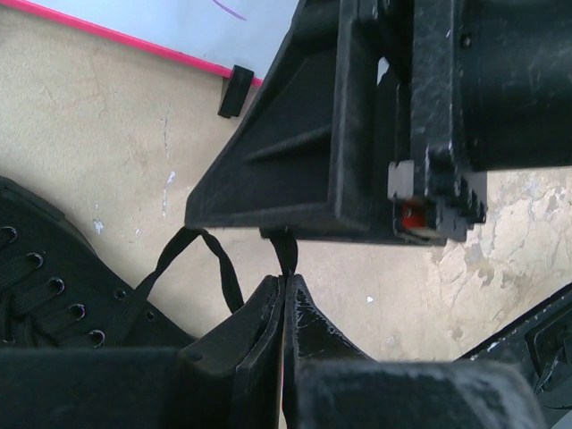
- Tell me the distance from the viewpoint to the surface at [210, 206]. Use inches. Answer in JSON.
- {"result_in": 5.6}
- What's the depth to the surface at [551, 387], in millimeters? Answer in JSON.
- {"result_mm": 391}
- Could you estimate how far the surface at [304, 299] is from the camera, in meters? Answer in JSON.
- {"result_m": 0.112}
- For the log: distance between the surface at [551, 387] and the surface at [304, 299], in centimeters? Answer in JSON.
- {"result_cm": 42.7}
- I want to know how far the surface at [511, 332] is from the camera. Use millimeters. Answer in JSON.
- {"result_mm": 378}
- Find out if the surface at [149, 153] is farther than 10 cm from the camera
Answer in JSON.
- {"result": true}
